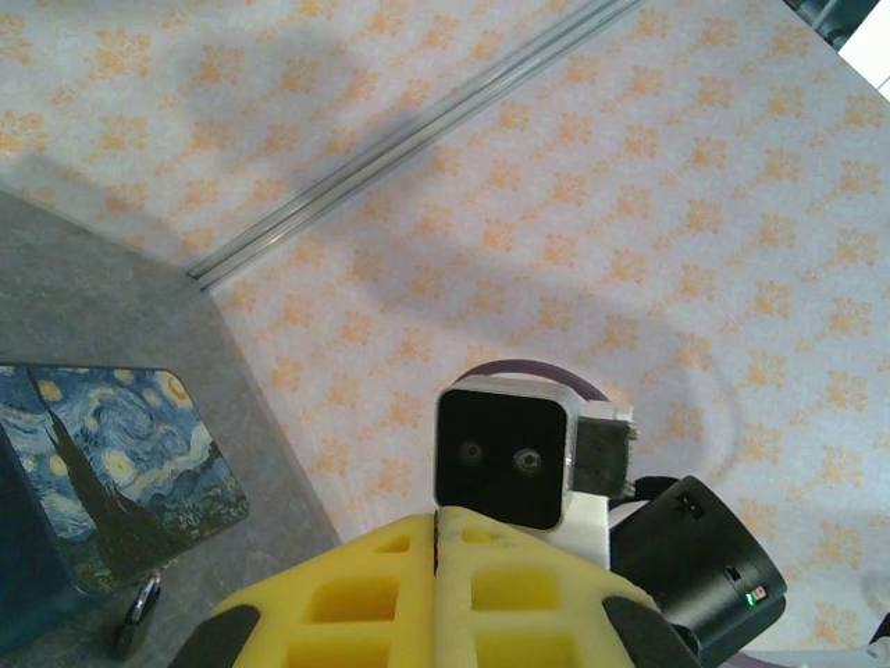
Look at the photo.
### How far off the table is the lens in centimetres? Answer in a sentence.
The camera is at 27.8 centimetres.

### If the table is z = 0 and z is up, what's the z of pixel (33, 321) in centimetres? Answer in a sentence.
It's 0.0 centimetres up.

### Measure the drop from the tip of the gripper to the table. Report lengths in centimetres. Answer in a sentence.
The tips are 25.7 centimetres up.

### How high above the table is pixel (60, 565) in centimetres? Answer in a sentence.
It's 7.2 centimetres up.

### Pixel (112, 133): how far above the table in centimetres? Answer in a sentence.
Its height is 9.0 centimetres.

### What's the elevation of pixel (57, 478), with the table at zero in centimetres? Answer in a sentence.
Its height is 7.5 centimetres.

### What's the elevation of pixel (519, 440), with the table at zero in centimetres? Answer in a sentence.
It's 27.5 centimetres up.

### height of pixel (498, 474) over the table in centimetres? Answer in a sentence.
Its height is 26.4 centimetres.

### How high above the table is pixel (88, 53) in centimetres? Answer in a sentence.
Its height is 13.7 centimetres.

